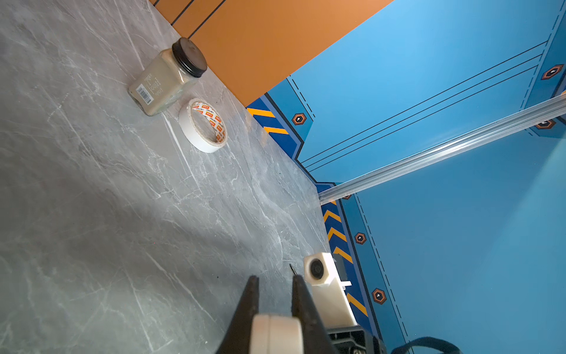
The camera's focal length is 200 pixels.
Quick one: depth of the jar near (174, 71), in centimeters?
24.5

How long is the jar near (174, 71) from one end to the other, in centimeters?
11.1

